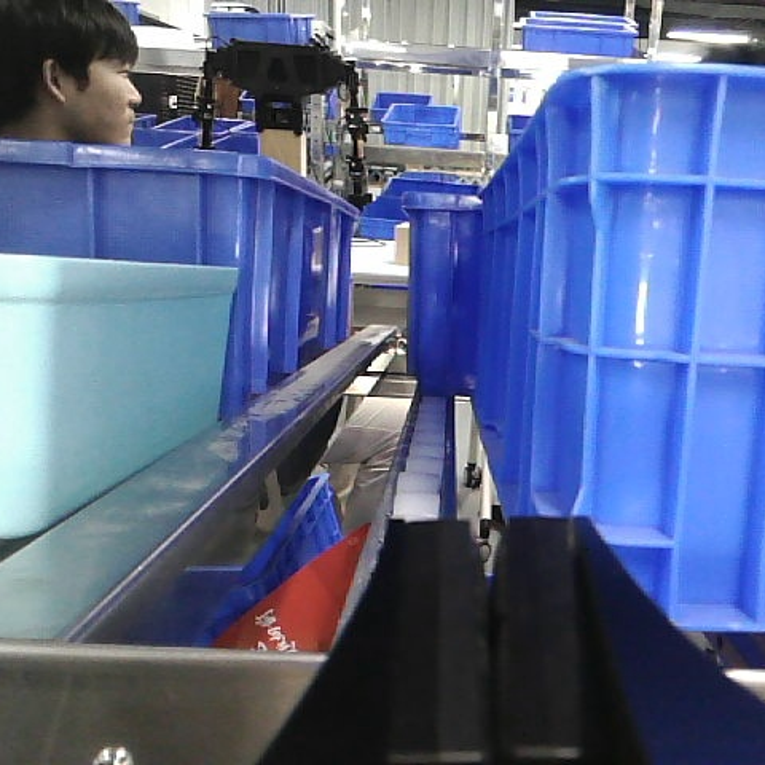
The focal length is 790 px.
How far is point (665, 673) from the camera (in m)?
0.07
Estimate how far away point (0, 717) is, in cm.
18.9
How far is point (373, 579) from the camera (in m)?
0.10
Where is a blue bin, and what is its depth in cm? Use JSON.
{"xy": [737, 362], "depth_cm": 23.4}
